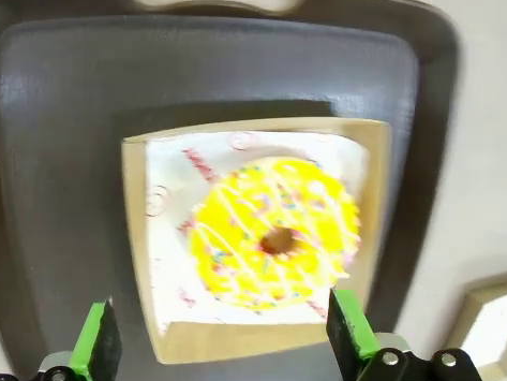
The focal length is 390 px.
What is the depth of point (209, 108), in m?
0.209
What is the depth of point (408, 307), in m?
0.288
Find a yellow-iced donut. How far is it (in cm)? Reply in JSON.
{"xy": [276, 232], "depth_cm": 19.8}
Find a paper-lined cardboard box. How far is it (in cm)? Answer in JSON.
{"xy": [372, 200], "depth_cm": 20.8}
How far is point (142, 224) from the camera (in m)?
0.194
